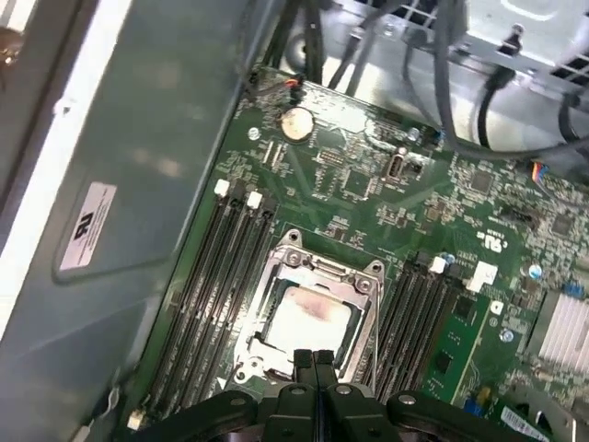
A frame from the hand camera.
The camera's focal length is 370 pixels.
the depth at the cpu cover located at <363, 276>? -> 8.9 inches.
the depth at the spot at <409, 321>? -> 8.9 inches.
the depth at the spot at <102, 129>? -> 4.2 inches.
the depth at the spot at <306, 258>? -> 8.9 inches.
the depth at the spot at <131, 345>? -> 8.6 inches.
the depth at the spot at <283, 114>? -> 8.9 inches.
